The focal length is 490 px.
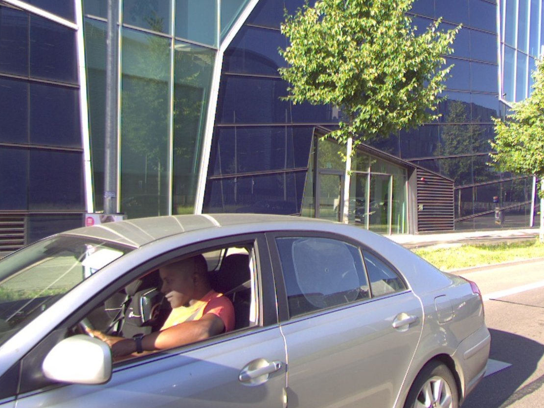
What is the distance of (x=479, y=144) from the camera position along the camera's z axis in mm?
21933

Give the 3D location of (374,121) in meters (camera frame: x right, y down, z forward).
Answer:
(2.09, -1.61, 9.86)

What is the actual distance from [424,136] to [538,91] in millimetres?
4191

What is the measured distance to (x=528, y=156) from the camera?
16.8 meters

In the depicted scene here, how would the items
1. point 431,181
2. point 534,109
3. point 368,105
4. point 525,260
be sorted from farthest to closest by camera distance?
point 431,181 > point 534,109 > point 525,260 > point 368,105

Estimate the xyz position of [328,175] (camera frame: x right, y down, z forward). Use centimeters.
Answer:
(224, -106, 1886)

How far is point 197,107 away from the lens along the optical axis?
1695 centimetres

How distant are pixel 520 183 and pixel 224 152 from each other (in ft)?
58.2

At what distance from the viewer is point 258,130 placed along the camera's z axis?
1405 cm

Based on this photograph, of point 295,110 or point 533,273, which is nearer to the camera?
point 533,273

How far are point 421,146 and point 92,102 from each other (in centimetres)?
1268

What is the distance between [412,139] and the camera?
60.9 feet

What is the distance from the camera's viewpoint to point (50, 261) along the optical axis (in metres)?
2.72

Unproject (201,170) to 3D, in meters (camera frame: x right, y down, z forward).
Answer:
(-1.84, -0.86, 12.89)

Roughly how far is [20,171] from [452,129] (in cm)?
1655

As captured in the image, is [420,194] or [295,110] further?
[420,194]

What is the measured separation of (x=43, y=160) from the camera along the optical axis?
1053cm

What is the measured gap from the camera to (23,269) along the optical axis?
2.70 m

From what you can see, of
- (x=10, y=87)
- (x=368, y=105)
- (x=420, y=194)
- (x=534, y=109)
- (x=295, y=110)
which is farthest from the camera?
(x=420, y=194)

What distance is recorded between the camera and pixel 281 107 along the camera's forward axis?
14.6 meters

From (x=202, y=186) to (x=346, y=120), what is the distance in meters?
4.77

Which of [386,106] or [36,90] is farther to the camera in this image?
[36,90]

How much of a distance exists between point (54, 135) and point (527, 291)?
9.86 metres
